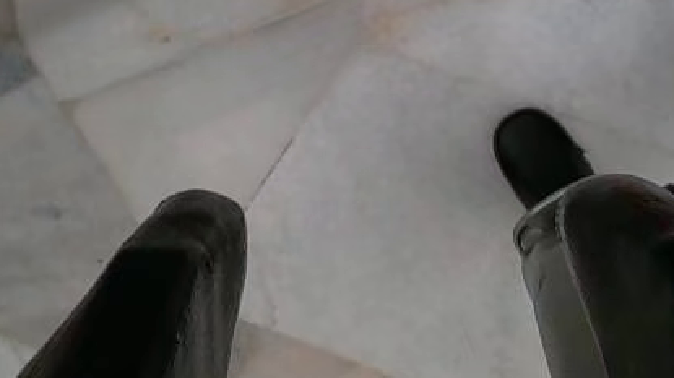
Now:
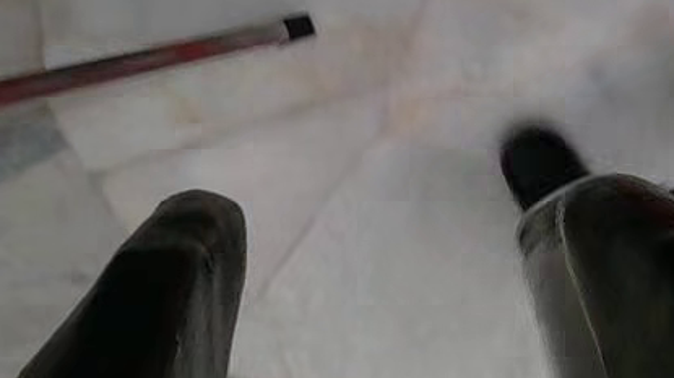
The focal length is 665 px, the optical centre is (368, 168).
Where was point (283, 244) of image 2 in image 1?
[261, 165]
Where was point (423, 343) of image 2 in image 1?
[407, 263]
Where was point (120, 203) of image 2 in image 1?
[94, 131]
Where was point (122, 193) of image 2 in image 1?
[95, 120]
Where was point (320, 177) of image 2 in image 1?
[297, 94]
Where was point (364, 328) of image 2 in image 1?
[346, 250]
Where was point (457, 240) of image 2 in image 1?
[439, 155]
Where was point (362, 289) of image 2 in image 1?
[344, 210]
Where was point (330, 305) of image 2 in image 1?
[311, 228]
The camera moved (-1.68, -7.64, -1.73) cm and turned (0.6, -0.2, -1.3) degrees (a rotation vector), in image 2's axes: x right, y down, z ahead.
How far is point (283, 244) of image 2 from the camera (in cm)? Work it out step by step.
Match in image 1: (261, 165)
Lens distortion: small
Corrected for the turn = (261, 165) rotated by (-0.6, 0.2, 1.3) degrees = (263, 170)
Parallax in y = 170 - 244 = -74 px
Pixels from centre = 170 - 168 = 2 px
Depth = (focal length · move down - pixels from centre · move ahead) / parallax = (665 · (-7.64) - 2 · (-1.73)) / (-74) = (-5080.6 - (-3.46)) / (-74) = -5077.14 / (-74) = 68.6 cm
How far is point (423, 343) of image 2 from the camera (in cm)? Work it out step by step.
Match in image 1: (407, 263)
Lens distortion: small
Corrected for the turn = (407, 263) rotated by (-0.6, 0.2, 1.3) degrees = (407, 271)
Parallax in y = 271 - 343 = -72 px
Pixels from centre = 271 - 168 = 103 px
Depth = (focal length · move down - pixels from centre · move ahead) / parallax = (665 · (-7.64) - 103 · (-1.73)) / (-72) = (-5080.6 - (-178.19)) / (-72) = -4902.41 / (-72) = 68.1 cm
